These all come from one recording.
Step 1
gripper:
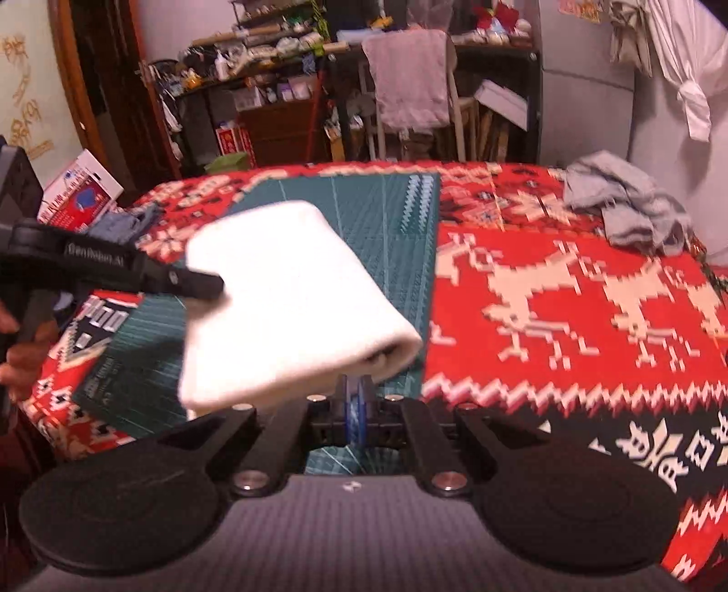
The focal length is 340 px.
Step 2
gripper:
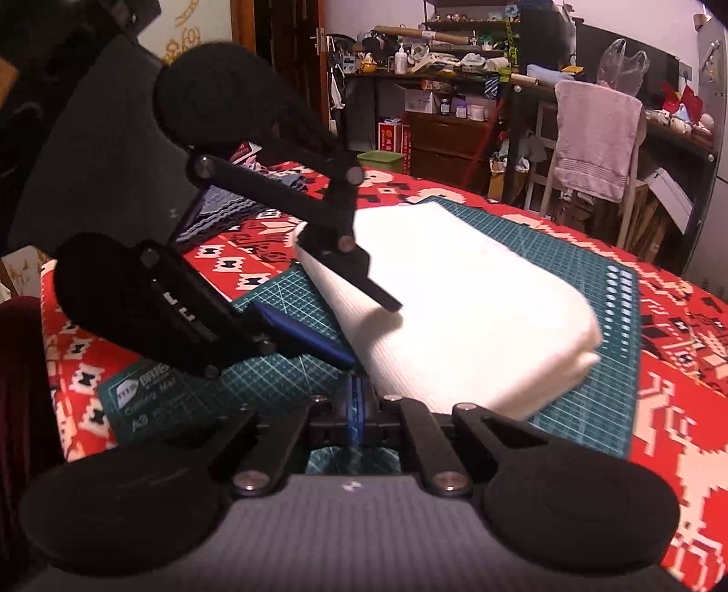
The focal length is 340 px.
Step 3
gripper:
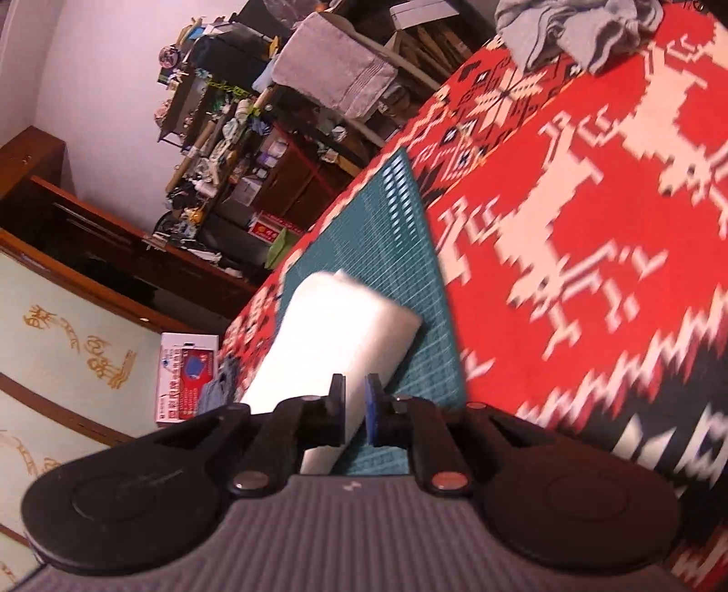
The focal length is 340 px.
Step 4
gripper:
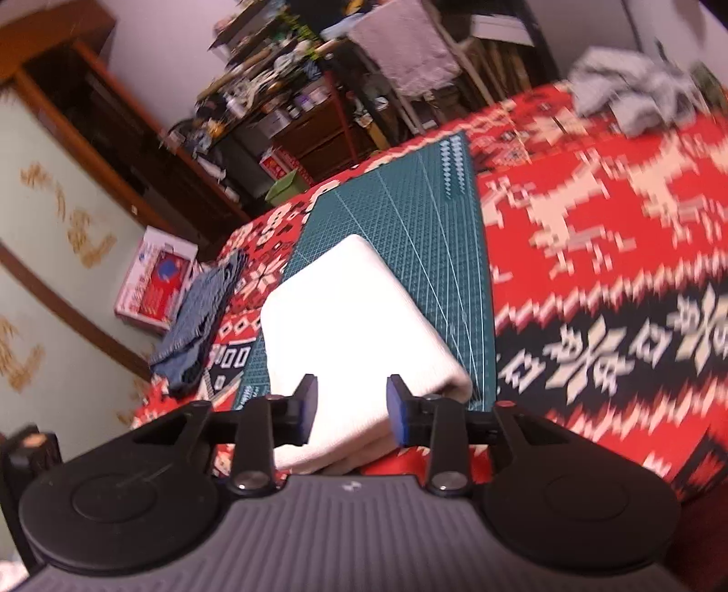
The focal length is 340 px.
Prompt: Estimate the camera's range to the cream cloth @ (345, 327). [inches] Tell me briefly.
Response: Depth: 9.9 inches.

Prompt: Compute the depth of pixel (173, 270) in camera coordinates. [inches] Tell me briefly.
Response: 65.2 inches or so.

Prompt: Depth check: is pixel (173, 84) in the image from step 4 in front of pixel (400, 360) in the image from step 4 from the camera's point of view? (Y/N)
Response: N.

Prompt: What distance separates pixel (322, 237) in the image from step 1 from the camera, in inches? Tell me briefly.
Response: 10.8 inches or so.

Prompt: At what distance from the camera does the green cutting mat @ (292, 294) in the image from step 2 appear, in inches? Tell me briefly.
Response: It's 10.7 inches away.

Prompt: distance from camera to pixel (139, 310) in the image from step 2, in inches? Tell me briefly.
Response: 4.5 inches, roughly.

